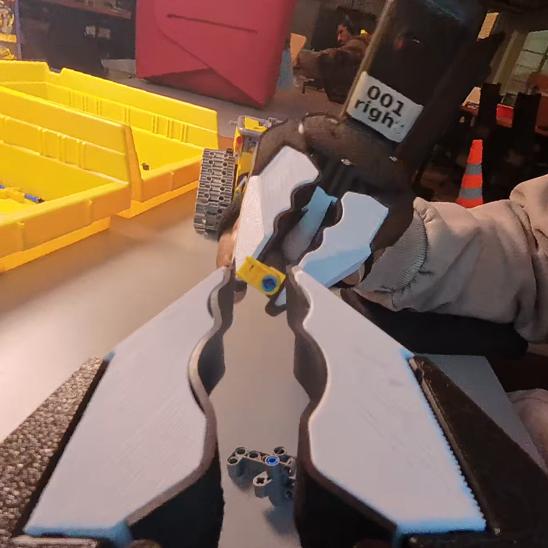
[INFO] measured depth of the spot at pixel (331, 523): 6.9 cm.
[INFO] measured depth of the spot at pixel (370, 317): 38.7 cm.
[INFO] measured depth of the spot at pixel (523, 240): 38.5 cm.
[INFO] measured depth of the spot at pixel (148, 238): 46.6 cm.
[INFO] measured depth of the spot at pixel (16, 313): 30.6 cm.
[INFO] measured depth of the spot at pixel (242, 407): 27.1 cm.
